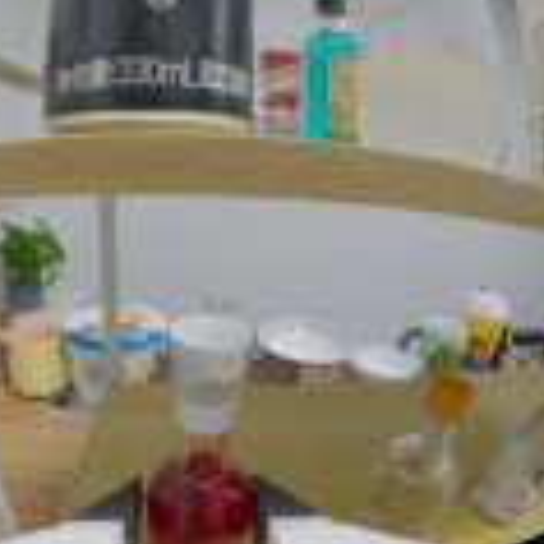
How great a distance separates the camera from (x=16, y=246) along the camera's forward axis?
1.085m

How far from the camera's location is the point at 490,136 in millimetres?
101

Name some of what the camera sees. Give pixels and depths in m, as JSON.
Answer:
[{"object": "red-liquid bottle", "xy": [200, 514], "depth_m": 0.108}]

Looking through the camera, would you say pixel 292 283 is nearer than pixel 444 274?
Yes

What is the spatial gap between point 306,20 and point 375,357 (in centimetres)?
175.9

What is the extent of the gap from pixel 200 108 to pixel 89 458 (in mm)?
206

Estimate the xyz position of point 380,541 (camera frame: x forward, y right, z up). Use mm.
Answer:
(79, 30, -64)

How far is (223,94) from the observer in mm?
81

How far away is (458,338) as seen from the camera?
2.054 ft

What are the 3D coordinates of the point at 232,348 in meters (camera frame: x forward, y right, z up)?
(0.508, -0.048, -0.097)

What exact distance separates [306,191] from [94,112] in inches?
1.83

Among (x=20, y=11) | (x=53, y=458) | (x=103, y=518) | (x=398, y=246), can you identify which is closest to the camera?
(x=103, y=518)

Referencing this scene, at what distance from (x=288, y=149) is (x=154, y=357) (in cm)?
47.9

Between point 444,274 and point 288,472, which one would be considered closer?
point 288,472

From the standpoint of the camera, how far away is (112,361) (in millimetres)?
277

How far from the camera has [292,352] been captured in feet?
1.920

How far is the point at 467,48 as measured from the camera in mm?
90

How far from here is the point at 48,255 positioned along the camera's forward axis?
116.1 centimetres
